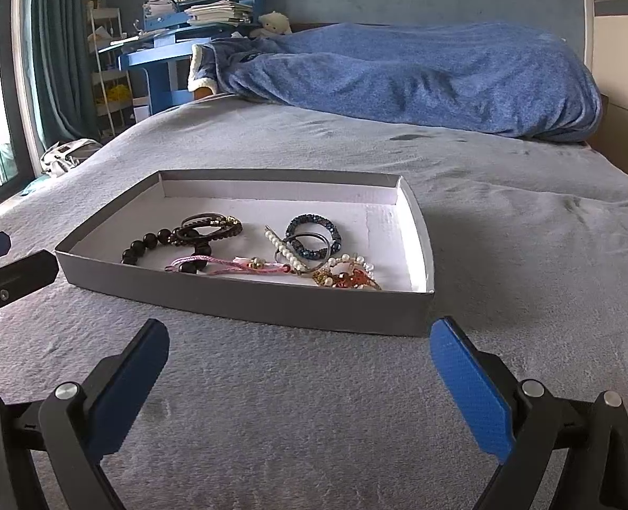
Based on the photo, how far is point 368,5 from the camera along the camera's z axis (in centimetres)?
130.7

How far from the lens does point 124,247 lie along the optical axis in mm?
281

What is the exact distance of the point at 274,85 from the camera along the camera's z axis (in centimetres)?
93.4

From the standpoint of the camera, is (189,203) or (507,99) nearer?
(189,203)

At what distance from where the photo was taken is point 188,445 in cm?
13.2

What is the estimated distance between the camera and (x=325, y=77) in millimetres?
914

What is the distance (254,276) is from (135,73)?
7.343 feet

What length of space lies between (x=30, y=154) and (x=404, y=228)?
2.219 m

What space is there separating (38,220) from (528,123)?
1080 millimetres

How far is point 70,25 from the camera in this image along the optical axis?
117.2cm

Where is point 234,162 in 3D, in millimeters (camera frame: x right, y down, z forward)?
(-125, -145, 487)

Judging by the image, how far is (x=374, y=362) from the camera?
0.180 metres

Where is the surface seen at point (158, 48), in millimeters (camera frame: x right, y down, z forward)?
(-775, -1030, 1256)

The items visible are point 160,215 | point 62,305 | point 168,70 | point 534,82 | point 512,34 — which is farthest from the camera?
point 168,70

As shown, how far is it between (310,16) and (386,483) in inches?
73.97

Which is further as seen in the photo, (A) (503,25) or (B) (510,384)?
(A) (503,25)

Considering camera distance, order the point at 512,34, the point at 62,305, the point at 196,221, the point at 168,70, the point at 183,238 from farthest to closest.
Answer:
the point at 168,70 > the point at 512,34 > the point at 196,221 > the point at 183,238 > the point at 62,305

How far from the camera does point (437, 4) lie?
1217 millimetres

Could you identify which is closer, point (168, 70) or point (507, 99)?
point (507, 99)

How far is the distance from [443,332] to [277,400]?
0.317ft

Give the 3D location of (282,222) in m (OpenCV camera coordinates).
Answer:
(-0.030, -0.031, 0.314)

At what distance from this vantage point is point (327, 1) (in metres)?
1.336

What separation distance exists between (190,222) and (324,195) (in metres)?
0.145
